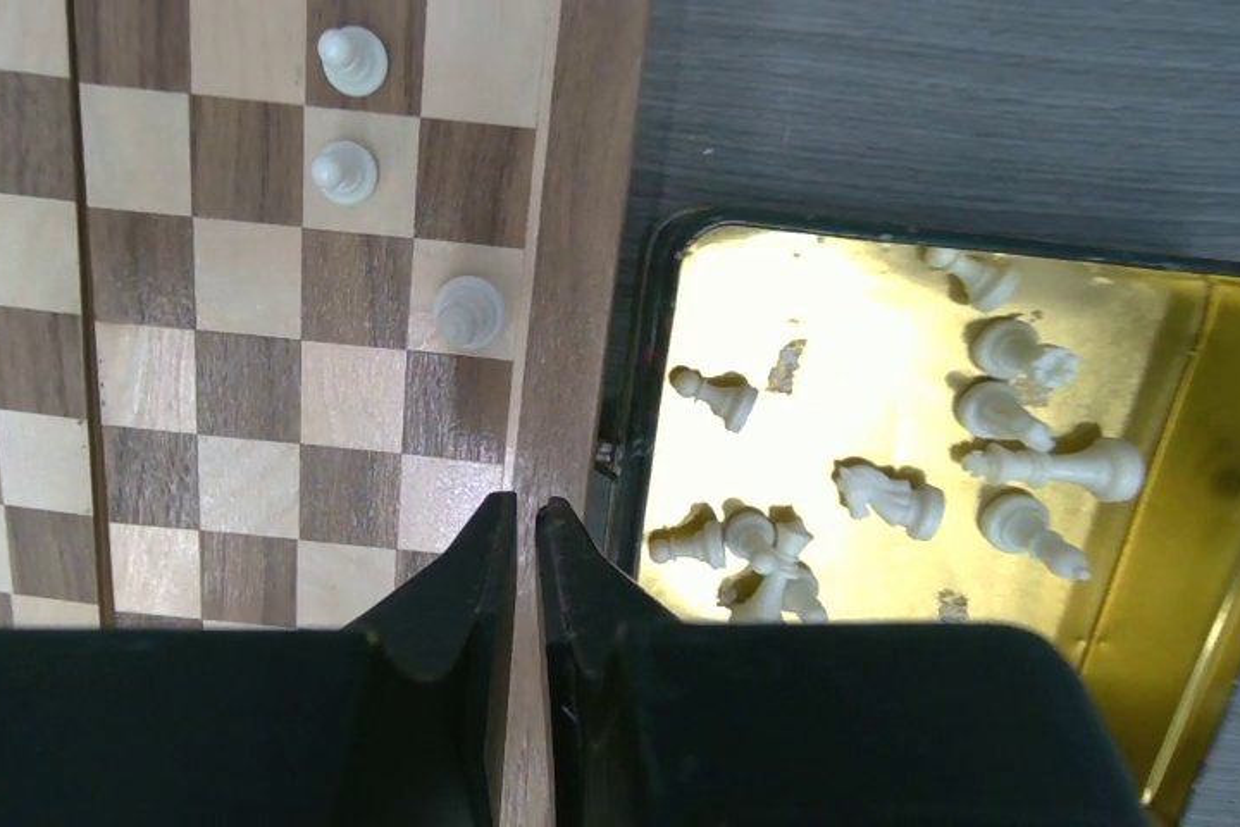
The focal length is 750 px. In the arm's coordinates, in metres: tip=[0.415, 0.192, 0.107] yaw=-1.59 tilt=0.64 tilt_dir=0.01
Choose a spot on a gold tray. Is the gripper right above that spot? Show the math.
Gold tray: pixel (1151, 628)
Going straight down, the gripper lands at: (531, 432)
Offset right in the image ≈ 0.193 m
Offset up in the image ≈ -0.063 m
Image right, in the arm's axes = (cos(yaw), sin(yaw)) = (cos(-1.59), sin(-1.59)) = (-0.019, -1.000)
Image up, in the arm's axes = (-sin(yaw), cos(yaw)) = (1.000, -0.019)
Move = offset right · image right + offset up · image up = 0.193 · (-0.019, -1.000) + (-0.063) · (1.000, -0.019) = (-0.067, -0.192) m
Target = tip + move = (0.415, 0.192) + (-0.067, -0.192) = (0.348, 0.000) m
Length of the move = √((-0.067)² + (-0.192)²) = 0.203 m
Lined up (within 0.02 m)? 0.203 ≥ 0.02, so no
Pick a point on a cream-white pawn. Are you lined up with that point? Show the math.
Cream-white pawn: pixel (720, 391)
Going straight down, the gripper lands at: (531, 432)
Offset right in the image ≈ 0.057 m
Offset up in the image ≈ 0.009 m
Image right, in the arm's axes = (cos(yaw), sin(yaw)) = (cos(-1.59), sin(-1.59)) = (-0.019, -1.000)
Image up, in the arm's axes = (-sin(yaw), cos(yaw)) = (1.000, -0.019)
Move = offset right · image right + offset up · image up = 0.057 · (-0.019, -1.000) + 0.009 · (1.000, -0.019) = (0.008, -0.057) m
Target = tip + move = (0.415, 0.192) + (0.008, -0.057) = (0.423, 0.135) m
Length of the move = √(0.008² + (-0.057)²) = 0.058 m
Lined up (within 0.02 m)? 0.058 ≥ 0.02, so no
